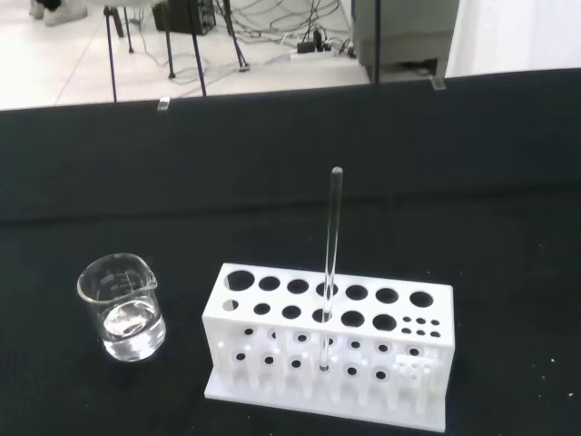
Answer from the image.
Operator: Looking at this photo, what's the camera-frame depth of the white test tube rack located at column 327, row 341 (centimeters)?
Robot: About 51.6 centimeters.
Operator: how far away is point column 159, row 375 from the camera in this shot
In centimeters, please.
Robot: 57.2 centimeters, roughly.
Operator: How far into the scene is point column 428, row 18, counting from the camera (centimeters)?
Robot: Looks like 235.7 centimeters.
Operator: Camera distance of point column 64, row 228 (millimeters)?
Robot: About 759 millimeters from the camera.
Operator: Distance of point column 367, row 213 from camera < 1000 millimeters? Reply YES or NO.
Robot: YES
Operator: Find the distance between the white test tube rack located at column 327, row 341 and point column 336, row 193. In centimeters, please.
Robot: About 16.6 centimeters, straight-line.
